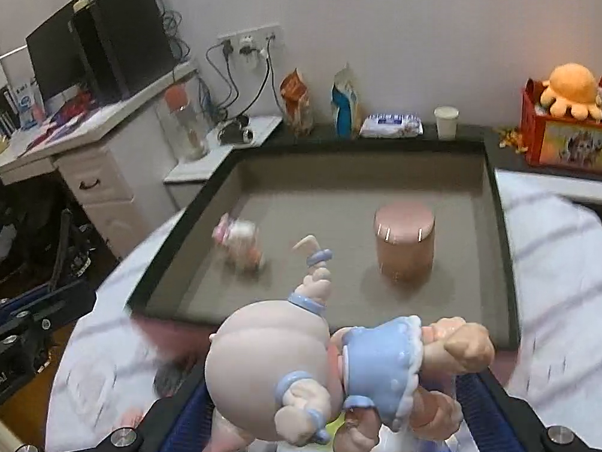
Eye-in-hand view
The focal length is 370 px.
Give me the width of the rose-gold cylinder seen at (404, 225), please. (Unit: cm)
4.3 centimeters
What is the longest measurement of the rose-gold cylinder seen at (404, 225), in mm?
63 millimeters
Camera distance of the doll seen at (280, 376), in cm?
8.4 centimeters
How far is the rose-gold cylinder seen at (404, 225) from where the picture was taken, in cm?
27.1 centimeters
